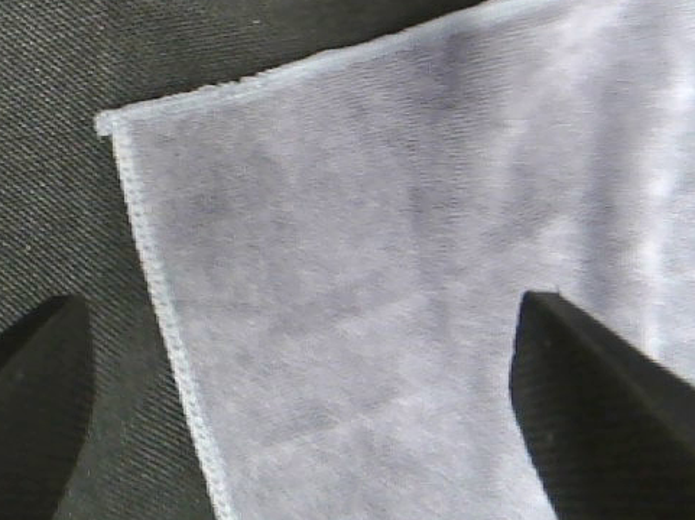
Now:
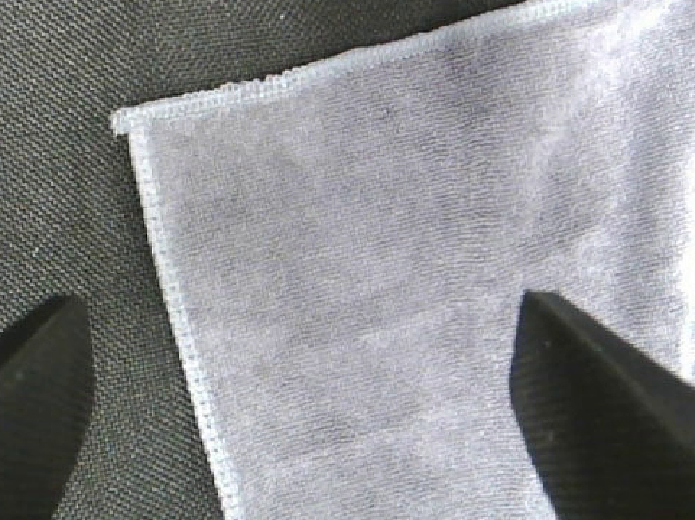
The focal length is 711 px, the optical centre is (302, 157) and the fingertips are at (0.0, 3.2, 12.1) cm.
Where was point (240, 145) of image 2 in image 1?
[219, 144]
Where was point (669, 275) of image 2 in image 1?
[634, 261]
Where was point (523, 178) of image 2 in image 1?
[489, 170]
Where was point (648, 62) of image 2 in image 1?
[603, 58]
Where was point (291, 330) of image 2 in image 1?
[273, 320]
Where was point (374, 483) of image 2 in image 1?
[357, 467]
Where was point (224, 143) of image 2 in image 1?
[204, 143]
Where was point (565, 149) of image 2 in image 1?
[528, 142]
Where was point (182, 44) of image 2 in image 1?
[162, 49]
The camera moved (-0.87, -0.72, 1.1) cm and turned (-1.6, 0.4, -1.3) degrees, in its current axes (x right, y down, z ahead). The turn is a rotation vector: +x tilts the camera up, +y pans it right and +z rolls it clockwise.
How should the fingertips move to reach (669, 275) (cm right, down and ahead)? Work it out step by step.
Same point in image 1: (634, 261)
Lens distortion: small
With the camera's turn undone = (634, 261) rotated by (1.6, -0.4, 1.3) degrees = (625, 248)
Shift in x = 625 − 669 = -44 px
Pixels from centre = 625 − 302 = 323 px
Depth = (focal length × move right − pixels from centre × move ahead) ÷ shift = (711 × (-0.87) − 323 × 1.1) ÷ (-44) = (-618.57 − 355.3) ÷ (-44) = -973.87 ÷ (-44) = 22.1 cm
Right of the camera = (x − centre x) × depth ÷ focal length = (669 − 302) × 22.1 ÷ 711 = 11.4 cm
Down from the camera = (y − centre y) × depth ÷ focal length = (275 − 157) × 22.1 ÷ 711 = 3.7 cm
From the fingertips = (right, down, depth) − fingertips = (11.4, 3.7, 22.1) − (0.0, 3.2, 12.1) = (11.4, 0.5, 10.0) cm
Is that point where the fingertips would close? no
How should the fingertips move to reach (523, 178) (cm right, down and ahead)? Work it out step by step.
Same point in image 1: (489, 170)
Lens distortion: small
With the camera's turn undone = (489, 170) rotated by (1.6, -0.4, 1.3) degrees = (484, 154)
Shift in x = 484 − 523 = -39 px
Pixels from centre = 484 − 302 = 182 px
Depth = (focal length × move right − pixels from centre × move ahead) ÷ shift = (711 × (-0.87) − 182 × 1.1) ÷ (-39) = (-618.57 − 200.2) ÷ (-39) = -818.77 ÷ (-39) = 21.0 cm
Right of the camera = (x − centre x) × depth ÷ focal length = (523 − 302) × 21.0 ÷ 711 = 6.5 cm
Down from the camera = (y − centre y) × depth ÷ focal length = (178 − 157) × 21.0 ÷ 711 = 0.6 cm
From the fingertips = (right, down, depth) − fingertips = (6.5, 0.6, 21.0) − (0.0, 3.2, 12.1) = (6.5, -2.6, 8.9) cm
Is that point where the fingertips would close? no
